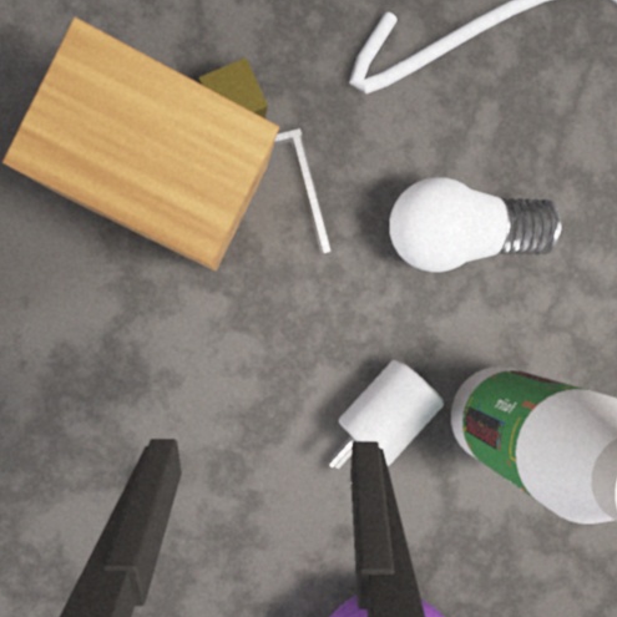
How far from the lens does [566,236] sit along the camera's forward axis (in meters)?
0.310

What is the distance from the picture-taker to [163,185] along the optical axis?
20.9cm

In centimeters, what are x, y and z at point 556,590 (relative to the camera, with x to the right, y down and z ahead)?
(12.8, 14.6, 31.6)

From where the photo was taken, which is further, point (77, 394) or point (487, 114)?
point (487, 114)

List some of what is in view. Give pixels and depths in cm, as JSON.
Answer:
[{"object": "bulb", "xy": [468, 224], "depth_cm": 26.1}, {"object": "plug", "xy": [389, 413], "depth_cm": 27.1}, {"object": "hex key", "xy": [307, 185], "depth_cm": 28.8}, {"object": "block", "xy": [142, 145], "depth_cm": 20.8}, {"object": "bottle", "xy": [562, 446], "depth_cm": 21.5}, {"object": "cube", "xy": [237, 86], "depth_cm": 26.5}]

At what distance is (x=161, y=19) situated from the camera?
282 mm

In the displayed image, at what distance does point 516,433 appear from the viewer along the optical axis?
0.781ft

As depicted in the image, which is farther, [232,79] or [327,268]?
[327,268]

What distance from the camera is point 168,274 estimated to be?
28.6 cm

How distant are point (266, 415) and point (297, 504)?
4.6 cm

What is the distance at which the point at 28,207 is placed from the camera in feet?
0.909

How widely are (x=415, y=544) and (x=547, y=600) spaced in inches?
3.08

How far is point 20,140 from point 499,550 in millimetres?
282

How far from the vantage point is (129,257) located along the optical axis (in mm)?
283

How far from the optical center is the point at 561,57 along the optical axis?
30.7 cm

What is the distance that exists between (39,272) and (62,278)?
11 millimetres

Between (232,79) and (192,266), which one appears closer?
(232,79)

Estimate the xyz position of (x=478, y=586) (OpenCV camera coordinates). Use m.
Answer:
(0.086, 0.141, 0.310)
